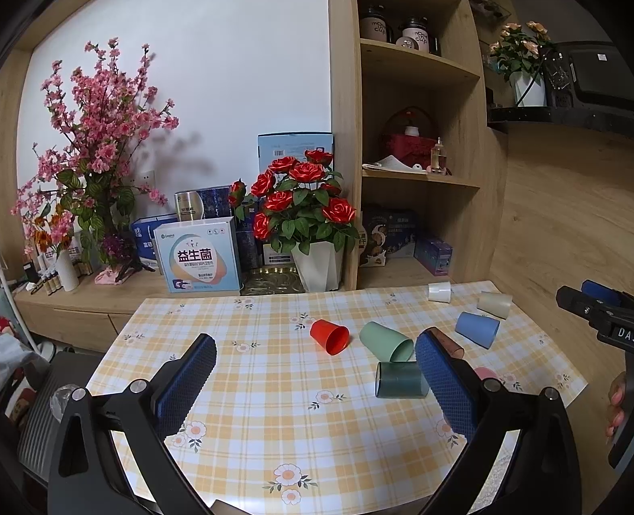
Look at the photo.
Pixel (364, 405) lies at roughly 14.9 inches from the camera.
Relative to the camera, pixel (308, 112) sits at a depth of 33.9 inches.
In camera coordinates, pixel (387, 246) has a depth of 39.9 inches.
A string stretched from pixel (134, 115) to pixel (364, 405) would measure 38.4 inches.
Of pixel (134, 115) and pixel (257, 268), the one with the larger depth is pixel (257, 268).
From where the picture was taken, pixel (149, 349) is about 18.7 inches away.
